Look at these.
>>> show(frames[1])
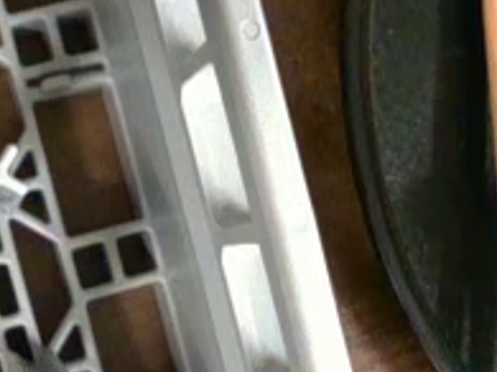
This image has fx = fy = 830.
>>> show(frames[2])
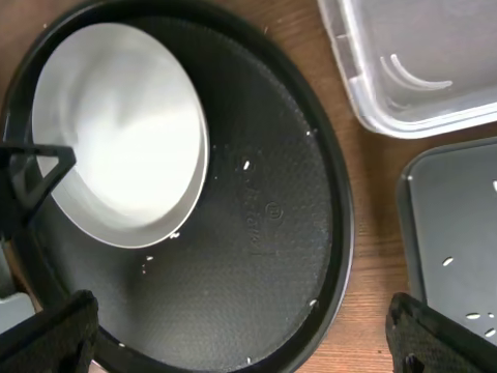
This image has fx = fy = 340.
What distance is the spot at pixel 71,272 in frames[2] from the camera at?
About 36.2 cm.

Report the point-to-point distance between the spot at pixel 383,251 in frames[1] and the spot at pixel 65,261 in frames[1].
It comes to 9.9 cm.

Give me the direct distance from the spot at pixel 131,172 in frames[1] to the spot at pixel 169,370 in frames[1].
I get 6.4 cm.

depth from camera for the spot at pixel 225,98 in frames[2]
Its depth is about 25.7 cm.

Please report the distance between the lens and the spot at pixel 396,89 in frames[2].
Estimated at 21.4 cm.

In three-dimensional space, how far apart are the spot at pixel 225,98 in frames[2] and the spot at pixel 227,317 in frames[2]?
roughly 18.7 cm

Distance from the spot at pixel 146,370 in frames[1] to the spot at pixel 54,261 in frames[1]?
I'd say 4.5 cm.

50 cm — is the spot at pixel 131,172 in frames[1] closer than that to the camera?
Yes.

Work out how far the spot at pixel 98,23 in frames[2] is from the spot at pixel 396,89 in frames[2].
My estimate is 24.1 cm.

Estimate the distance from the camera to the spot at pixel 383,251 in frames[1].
Roughly 26.8 cm.

